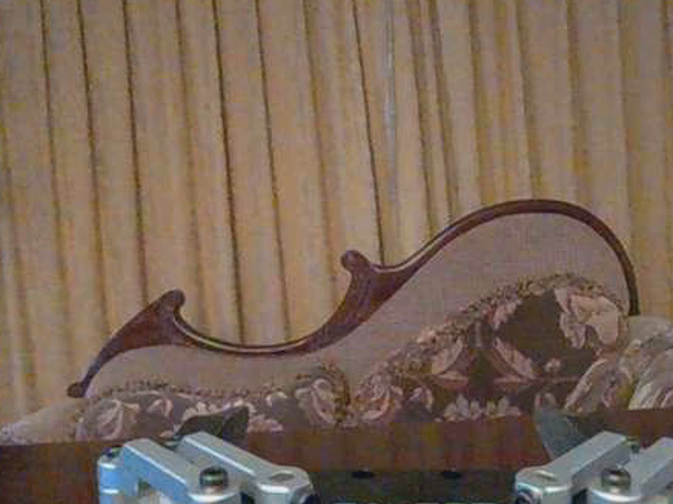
- I'd like the distance from the camera to the curtain at <387, 105>. Use meters. No need to be exact.
- 2.2 m
- Distance from the curtain at <387, 105> to the point at <74, 374> in meters? No need to be exact.
- 1.6 m
- Which is the more distant of the point at <245, 105> and the point at <535, 349>?
- the point at <245, 105>
- Distance between the point at <254, 49> and the point at <535, 349> please
Use meters. No need to be exact.
- 1.5 m
- How much farther than the point at <549, 328> is the point at <74, 374> from the camera in meters? No need to be exact.
- 1.0 m
- If I'm looking through this camera, how far away is the point at <163, 238> in meters? No need to be exact.
- 2.3 m
- what depth is the point at <99, 168> at
Use meters. No need to be exact.
- 2.4 m
